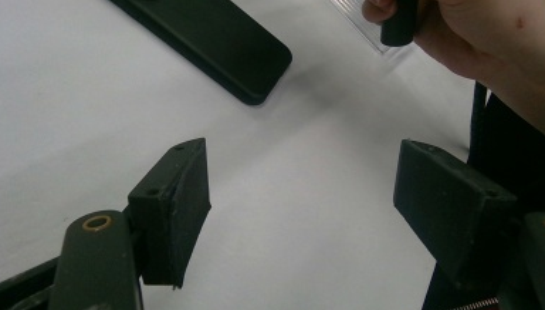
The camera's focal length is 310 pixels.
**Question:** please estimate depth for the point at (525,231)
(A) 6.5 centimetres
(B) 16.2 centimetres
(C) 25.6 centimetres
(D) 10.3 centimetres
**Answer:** (A) 6.5 centimetres

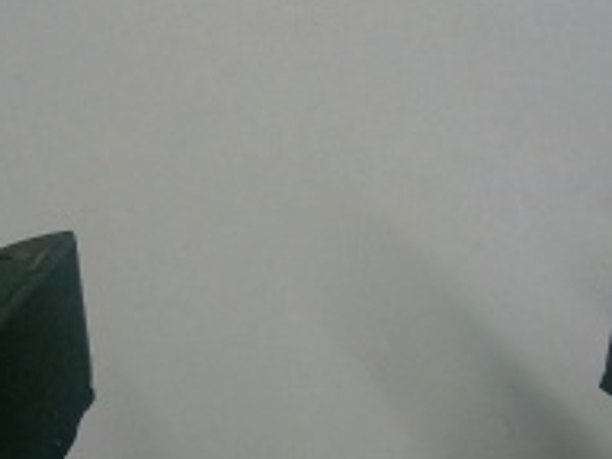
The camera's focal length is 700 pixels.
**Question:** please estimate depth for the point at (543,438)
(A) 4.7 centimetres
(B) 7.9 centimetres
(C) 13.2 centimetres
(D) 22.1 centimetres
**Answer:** (C) 13.2 centimetres

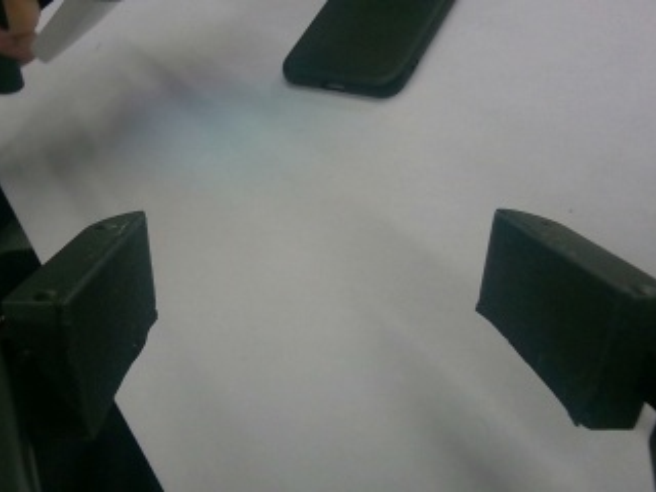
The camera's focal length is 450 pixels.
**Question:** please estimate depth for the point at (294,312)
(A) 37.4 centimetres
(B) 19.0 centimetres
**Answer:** (B) 19.0 centimetres

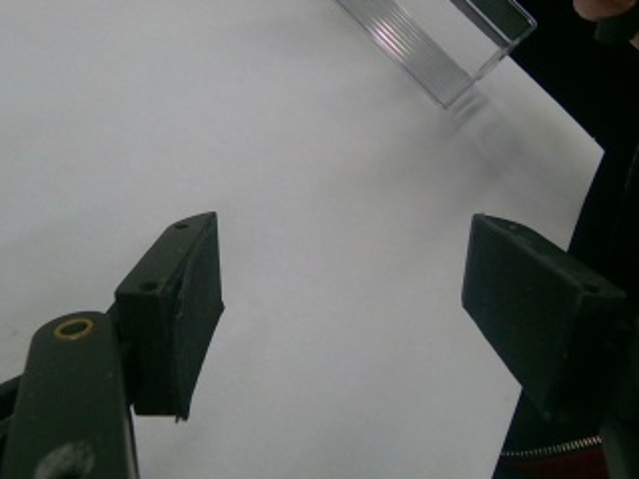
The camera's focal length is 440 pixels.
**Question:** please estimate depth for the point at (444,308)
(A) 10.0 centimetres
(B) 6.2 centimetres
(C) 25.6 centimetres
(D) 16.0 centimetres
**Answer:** (C) 25.6 centimetres

